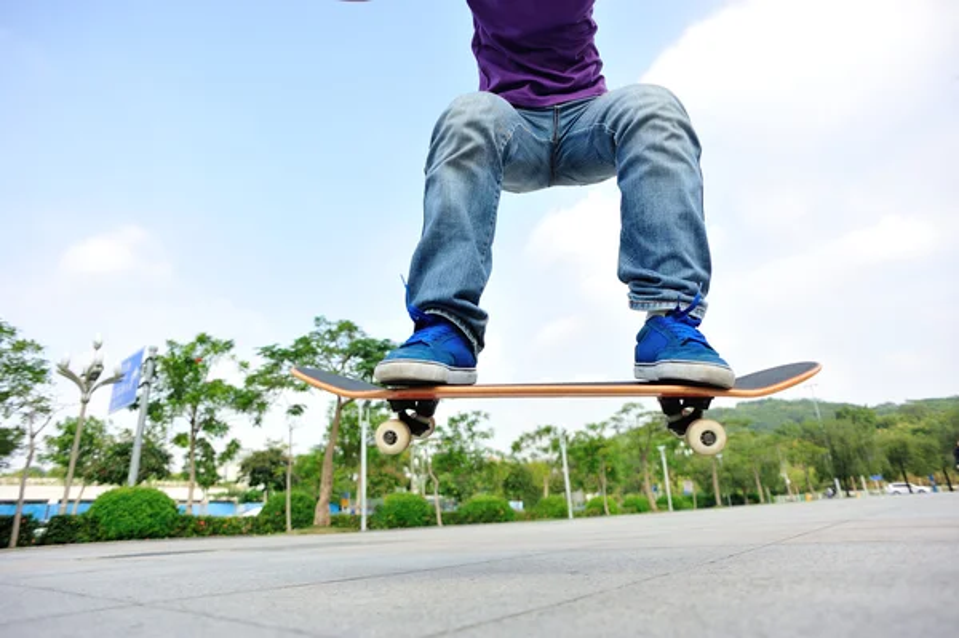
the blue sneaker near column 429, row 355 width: 10.6 cm
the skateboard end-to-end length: 80.6 cm
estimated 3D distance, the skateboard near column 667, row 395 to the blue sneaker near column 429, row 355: 35.7 cm
